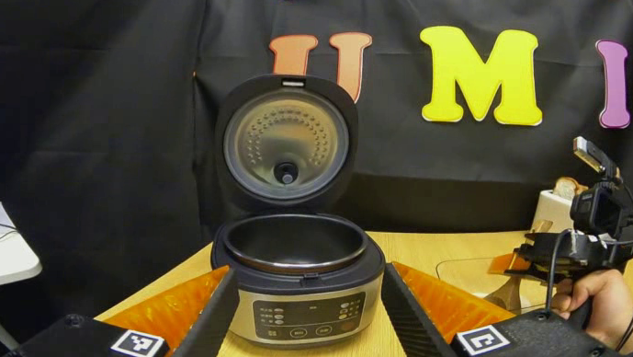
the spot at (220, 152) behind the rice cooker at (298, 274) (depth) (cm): 11.7
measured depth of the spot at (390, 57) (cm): 69.4
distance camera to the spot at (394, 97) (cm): 70.5
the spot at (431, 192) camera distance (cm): 70.5
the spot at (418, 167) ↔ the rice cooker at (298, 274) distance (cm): 52.0
